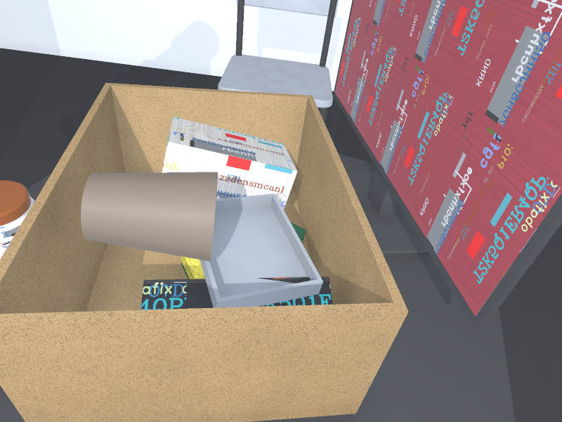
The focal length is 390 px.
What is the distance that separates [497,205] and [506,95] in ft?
0.329

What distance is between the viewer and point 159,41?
8.617ft

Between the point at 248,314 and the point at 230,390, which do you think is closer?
the point at 248,314

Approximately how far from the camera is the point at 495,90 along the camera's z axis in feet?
1.191

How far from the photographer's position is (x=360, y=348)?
316 millimetres

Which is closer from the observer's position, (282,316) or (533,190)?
(282,316)

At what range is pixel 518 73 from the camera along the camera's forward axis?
336 millimetres

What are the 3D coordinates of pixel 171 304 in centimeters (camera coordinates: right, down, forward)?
(-10.2, 8.7, 36.0)

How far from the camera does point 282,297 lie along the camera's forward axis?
36.6cm

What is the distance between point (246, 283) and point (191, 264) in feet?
0.416

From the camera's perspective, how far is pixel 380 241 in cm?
59.3

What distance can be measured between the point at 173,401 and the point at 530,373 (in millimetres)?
1233

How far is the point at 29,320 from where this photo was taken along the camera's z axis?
250 millimetres

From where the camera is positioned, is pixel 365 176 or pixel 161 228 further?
pixel 365 176

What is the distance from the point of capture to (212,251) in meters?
0.402

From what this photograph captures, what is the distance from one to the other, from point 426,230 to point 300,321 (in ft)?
0.866

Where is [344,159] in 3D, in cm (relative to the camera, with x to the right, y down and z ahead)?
(13.1, -10.6, 79.5)
